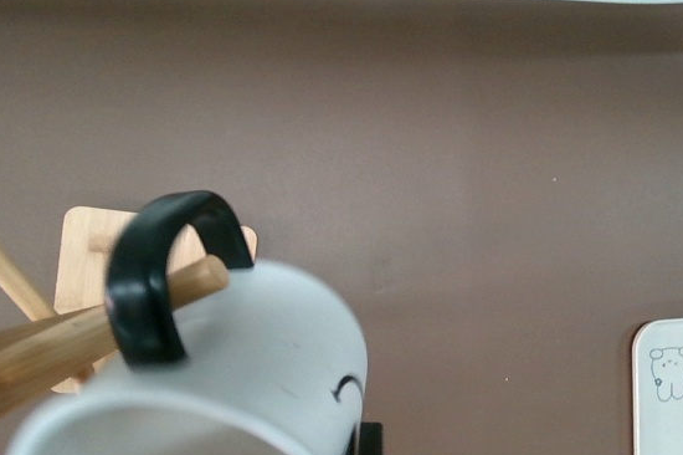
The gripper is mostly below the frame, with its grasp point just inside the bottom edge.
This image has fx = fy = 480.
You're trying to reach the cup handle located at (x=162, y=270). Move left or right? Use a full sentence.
In this image, the cup handle located at (x=162, y=270) sits on the gripper's left.
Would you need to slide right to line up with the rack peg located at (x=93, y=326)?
No
